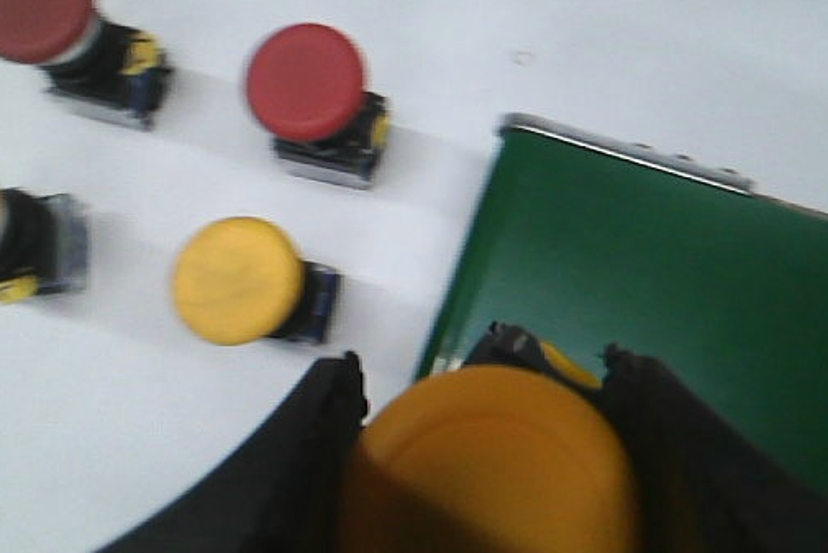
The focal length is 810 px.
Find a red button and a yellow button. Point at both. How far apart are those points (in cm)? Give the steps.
Red button: at (305, 79), depth ≈ 24.9 cm
Yellow button: at (240, 271), depth ≈ 23.6 cm
Gap across the image ≈ 6.1 cm
Depth gap = 24.9 - 23.6 = 1.3 cm
Total distance = √(gap across the image² + depth gap²) = √(6.1² + 1.3²) = 6.2 cm
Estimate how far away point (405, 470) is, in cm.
9.5
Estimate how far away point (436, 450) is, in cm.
9.5
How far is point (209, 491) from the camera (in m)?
0.077
